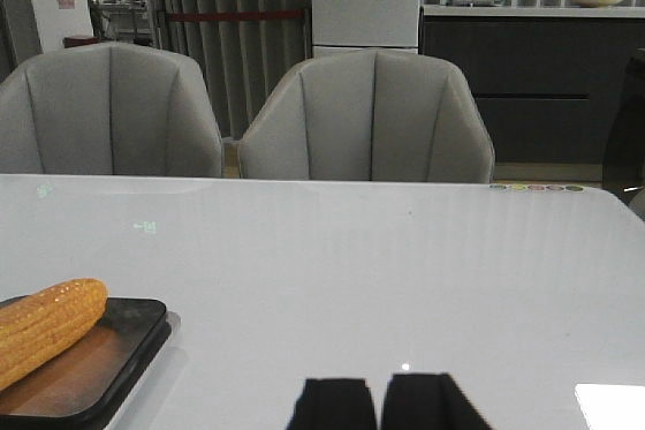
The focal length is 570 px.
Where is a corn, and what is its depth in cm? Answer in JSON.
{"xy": [42, 323], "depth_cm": 36.7}
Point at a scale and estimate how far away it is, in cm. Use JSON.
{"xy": [60, 412], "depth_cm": 33.9}
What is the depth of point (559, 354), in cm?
46.8
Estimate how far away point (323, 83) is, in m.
1.118
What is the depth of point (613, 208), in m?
0.787
